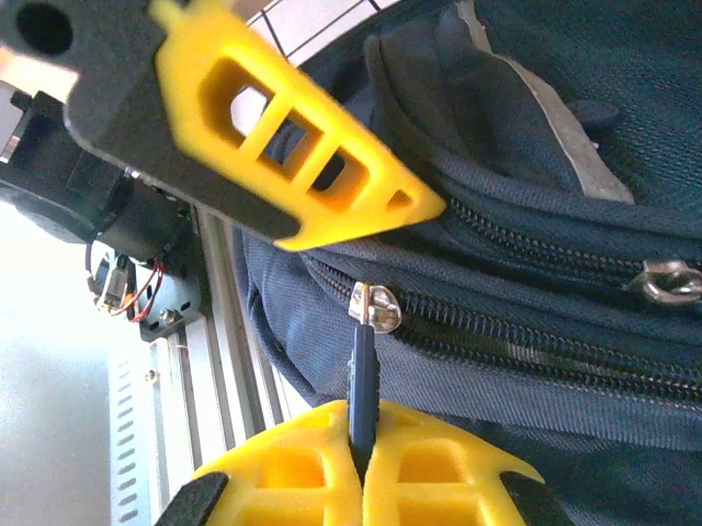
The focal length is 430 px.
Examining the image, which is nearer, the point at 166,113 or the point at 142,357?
the point at 166,113

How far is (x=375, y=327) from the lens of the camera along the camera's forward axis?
9.1 centimetres

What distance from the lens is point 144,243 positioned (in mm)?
365

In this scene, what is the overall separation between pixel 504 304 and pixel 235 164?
5.8 centimetres

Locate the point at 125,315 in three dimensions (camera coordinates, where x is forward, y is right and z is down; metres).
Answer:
(0.397, -0.207, 0.044)

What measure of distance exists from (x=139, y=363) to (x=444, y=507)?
0.36m

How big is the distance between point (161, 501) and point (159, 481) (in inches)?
0.53

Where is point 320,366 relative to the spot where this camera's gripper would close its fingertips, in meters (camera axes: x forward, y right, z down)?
(0.030, -0.011, -0.006)

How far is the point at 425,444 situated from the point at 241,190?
0.05 m

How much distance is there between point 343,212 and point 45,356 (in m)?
0.48

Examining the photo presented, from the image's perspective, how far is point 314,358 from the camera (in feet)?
0.41

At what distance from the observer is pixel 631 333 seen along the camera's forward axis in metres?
0.08

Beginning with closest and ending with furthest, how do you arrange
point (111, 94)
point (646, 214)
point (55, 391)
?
point (111, 94), point (646, 214), point (55, 391)

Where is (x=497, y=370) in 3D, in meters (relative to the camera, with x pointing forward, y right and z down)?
(0.089, 0.030, 0.021)

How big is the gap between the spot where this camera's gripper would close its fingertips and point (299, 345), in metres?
0.04

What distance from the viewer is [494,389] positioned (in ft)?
0.30

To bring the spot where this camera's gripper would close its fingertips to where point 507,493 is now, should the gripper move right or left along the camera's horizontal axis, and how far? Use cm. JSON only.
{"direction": "right", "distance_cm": 1.9}

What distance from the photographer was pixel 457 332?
91 mm

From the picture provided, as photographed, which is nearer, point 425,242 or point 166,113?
point 166,113

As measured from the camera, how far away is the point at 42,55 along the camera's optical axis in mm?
54

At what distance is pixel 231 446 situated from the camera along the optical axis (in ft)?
0.96

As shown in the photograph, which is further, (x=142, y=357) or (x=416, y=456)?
(x=142, y=357)

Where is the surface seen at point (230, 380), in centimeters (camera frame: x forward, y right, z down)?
(31.5, -8.7, 8.2)

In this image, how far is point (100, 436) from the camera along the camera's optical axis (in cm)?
35.7

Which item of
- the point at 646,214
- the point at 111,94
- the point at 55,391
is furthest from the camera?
the point at 55,391

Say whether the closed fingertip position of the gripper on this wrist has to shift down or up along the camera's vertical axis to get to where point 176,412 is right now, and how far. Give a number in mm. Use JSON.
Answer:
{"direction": "down", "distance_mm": 75}

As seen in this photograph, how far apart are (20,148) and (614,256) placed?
328mm
